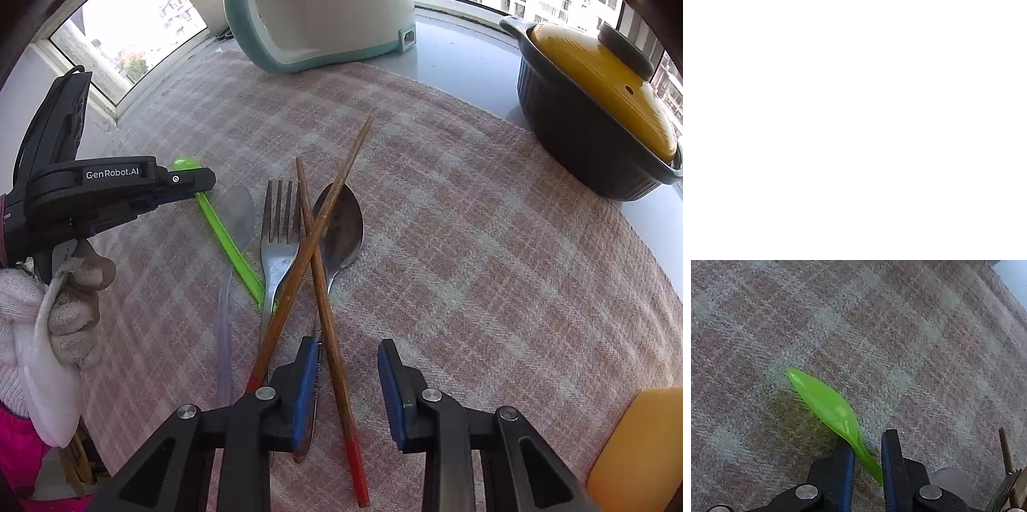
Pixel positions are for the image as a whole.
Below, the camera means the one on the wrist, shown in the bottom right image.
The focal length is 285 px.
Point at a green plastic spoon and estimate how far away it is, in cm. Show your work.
Position in the image: (826, 404)
Endpoints: (832, 431), (853, 410)
Size in pixels = √((853 − 832)² + (431 − 410)²) = 30 px
True size ≈ 1.2 cm
Depth = focal length × true size ÷ size in pixels = 285 × 1.2 ÷ 30 = 11.4 cm
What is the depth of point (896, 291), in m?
0.163
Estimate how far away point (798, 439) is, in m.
0.117
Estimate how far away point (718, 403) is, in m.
0.106
